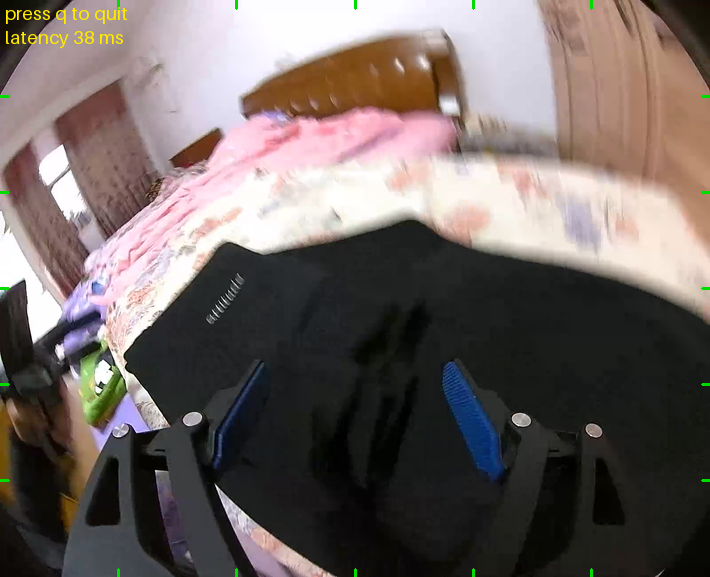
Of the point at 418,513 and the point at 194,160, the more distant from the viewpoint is the point at 194,160.
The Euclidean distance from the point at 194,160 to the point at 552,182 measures 378.8 cm.
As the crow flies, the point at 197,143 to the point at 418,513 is 370.5 cm.
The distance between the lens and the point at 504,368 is 16.0 cm.
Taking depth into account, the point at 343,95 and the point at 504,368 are 192.4 cm apart.
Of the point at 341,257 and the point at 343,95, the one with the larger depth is the point at 343,95.
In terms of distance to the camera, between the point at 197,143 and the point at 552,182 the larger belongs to the point at 197,143.
